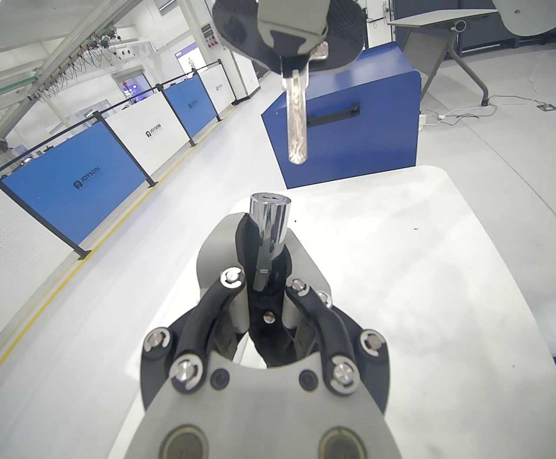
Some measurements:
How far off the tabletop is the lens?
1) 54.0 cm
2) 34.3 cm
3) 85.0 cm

2

